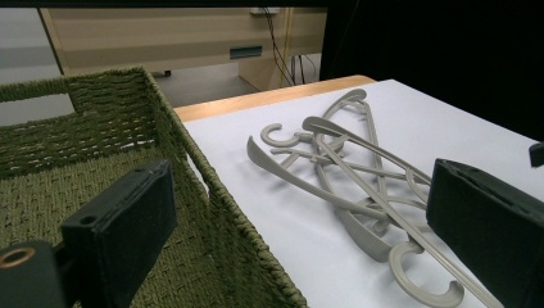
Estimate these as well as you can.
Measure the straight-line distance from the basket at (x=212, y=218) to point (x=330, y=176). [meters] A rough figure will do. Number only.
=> 0.22
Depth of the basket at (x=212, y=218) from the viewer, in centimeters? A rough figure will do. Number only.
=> 22
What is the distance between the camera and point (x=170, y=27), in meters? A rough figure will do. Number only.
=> 1.33
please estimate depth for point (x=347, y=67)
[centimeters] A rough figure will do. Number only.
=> 147
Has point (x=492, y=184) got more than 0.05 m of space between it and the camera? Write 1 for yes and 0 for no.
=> 1
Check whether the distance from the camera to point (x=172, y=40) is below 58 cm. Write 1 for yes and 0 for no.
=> 0
